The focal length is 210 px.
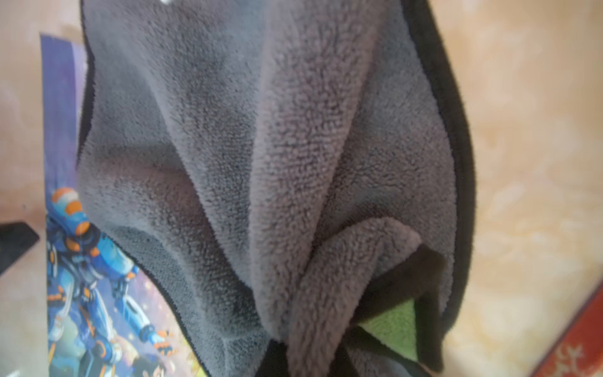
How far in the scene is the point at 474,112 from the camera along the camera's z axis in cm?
9.0

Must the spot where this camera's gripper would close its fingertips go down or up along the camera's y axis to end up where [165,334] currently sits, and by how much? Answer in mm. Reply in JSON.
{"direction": "down", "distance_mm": 41}

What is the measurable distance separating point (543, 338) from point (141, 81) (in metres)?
0.21

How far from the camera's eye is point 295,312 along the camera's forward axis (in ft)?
0.22

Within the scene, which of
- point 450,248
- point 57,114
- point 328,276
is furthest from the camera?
point 57,114

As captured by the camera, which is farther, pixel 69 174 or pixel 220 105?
pixel 69 174

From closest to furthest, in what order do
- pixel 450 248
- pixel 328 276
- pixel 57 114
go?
pixel 328 276, pixel 450 248, pixel 57 114

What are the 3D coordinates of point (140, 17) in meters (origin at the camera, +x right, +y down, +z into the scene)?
(-0.059, -0.058, 0.078)

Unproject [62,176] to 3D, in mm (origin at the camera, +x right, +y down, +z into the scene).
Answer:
(-151, -5, 134)

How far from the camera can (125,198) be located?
83 millimetres

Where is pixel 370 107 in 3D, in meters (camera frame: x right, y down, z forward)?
(0.024, -0.025, 0.074)

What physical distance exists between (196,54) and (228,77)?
1.5 centimetres

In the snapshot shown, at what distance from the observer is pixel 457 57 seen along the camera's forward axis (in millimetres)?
88

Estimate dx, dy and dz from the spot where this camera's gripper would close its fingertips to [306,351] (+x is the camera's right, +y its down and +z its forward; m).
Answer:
(0.001, -0.007, -0.036)

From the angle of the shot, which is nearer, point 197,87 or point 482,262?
point 197,87

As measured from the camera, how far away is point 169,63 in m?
0.08

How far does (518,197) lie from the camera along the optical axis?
9.3cm

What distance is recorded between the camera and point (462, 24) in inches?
3.39

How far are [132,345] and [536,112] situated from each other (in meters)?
0.26

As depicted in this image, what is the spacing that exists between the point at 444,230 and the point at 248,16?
106 mm

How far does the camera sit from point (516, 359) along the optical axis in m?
0.10

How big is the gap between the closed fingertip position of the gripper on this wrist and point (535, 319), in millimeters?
112

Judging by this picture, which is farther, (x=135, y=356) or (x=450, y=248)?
(x=135, y=356)

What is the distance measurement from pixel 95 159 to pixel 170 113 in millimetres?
42

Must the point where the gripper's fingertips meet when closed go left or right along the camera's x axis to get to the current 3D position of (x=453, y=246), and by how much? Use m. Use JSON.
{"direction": "right", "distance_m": 0.063}

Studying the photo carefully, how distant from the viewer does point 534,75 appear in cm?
8.5

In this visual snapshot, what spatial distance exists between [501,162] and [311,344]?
0.10 metres
